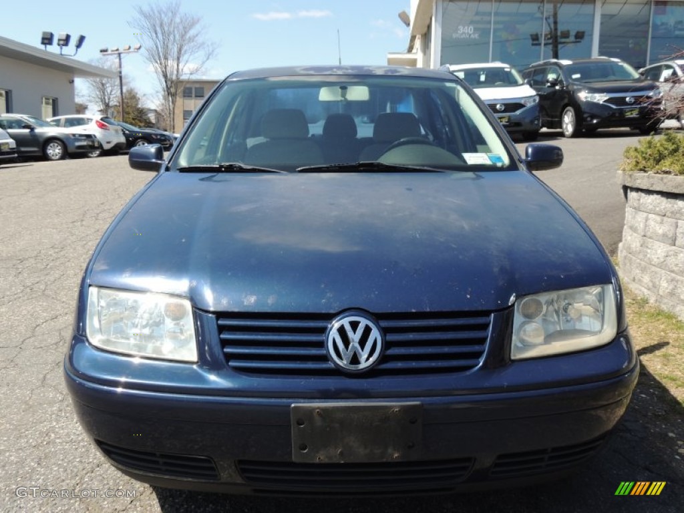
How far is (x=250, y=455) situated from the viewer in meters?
1.83

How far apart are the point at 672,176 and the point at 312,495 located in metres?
3.39

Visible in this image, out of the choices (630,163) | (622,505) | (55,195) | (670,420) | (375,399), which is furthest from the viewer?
(55,195)

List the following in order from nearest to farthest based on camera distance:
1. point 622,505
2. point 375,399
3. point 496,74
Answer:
point 375,399, point 622,505, point 496,74

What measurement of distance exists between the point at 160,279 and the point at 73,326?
1.26ft

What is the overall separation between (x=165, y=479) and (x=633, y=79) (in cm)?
1471

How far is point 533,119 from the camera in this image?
44.0 feet

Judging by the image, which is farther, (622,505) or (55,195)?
(55,195)

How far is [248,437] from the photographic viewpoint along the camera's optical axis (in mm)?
1806

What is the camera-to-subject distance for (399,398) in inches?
70.7

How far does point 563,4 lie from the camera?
882 inches

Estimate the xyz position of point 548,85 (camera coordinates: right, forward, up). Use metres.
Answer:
(4.84, 14.81, 4.00)

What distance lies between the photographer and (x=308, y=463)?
185 cm

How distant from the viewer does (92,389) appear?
191 cm

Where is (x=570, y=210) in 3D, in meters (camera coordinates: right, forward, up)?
(0.91, 2.53, 0.19)

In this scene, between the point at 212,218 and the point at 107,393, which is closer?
the point at 107,393

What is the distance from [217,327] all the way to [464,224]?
0.96m

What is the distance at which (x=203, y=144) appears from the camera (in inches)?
125

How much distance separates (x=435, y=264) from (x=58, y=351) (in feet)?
8.71

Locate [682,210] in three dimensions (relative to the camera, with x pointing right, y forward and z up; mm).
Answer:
(2131, 3953, 286)

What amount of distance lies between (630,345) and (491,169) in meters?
1.19

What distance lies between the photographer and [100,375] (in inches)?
75.0
